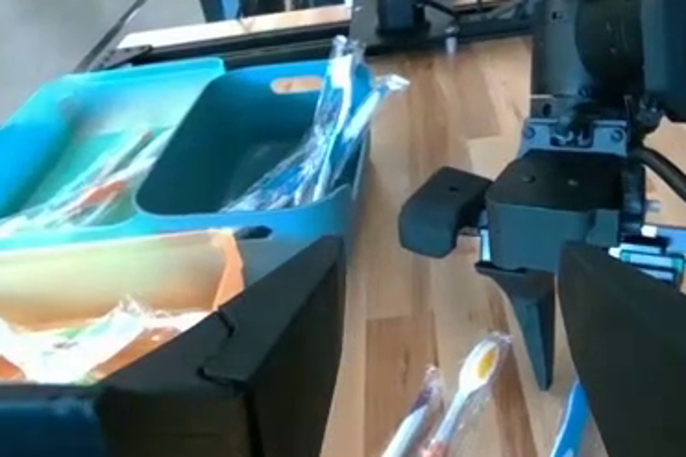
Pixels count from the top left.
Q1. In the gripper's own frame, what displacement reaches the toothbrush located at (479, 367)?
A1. 34 millimeters to the right, 162 millimeters down, 181 millimeters forward

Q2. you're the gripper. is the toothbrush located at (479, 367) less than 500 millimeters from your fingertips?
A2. yes

